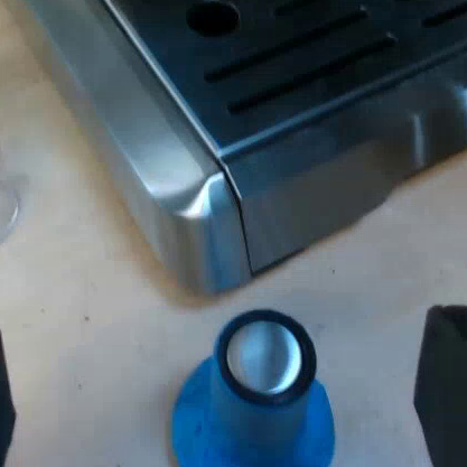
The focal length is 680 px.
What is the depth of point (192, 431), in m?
0.21
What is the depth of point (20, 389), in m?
0.23
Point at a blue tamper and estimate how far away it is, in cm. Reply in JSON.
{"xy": [252, 408], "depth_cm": 15.8}
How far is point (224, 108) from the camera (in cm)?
22.0
